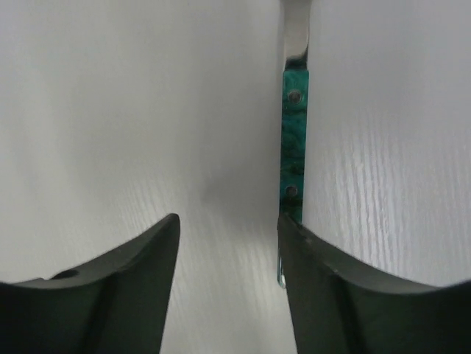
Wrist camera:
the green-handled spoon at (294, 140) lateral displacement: 3.4 cm to the right.
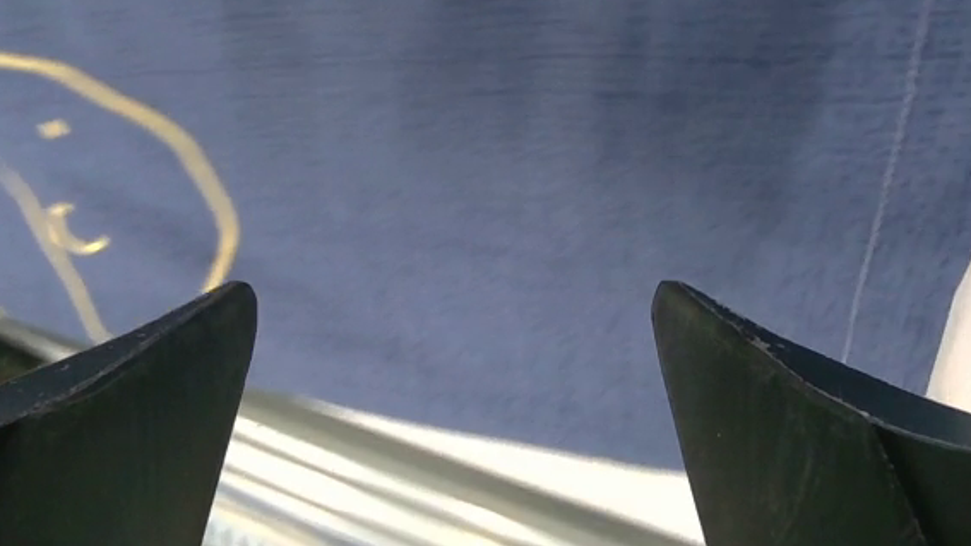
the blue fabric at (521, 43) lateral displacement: 1.7 cm to the right.
